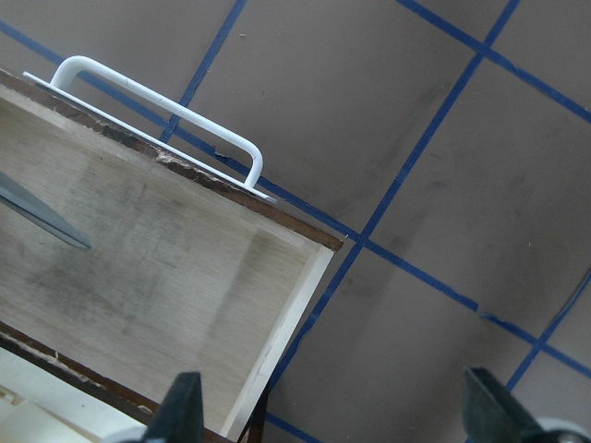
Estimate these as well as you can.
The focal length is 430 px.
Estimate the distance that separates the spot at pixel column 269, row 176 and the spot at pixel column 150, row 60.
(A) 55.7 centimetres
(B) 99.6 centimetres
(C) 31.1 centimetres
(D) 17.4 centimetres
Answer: D
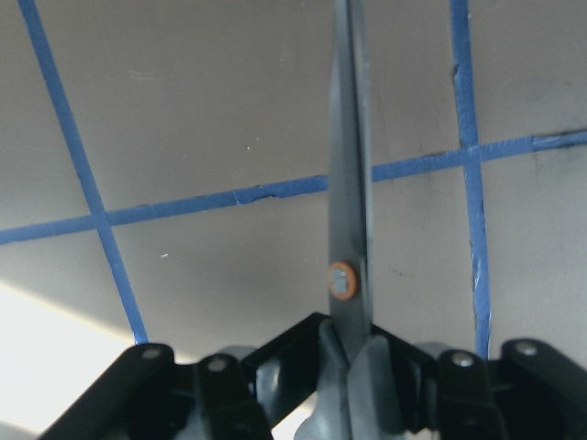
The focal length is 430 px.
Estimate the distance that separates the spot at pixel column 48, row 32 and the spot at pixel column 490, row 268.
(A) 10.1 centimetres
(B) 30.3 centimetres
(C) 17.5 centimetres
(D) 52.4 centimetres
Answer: B
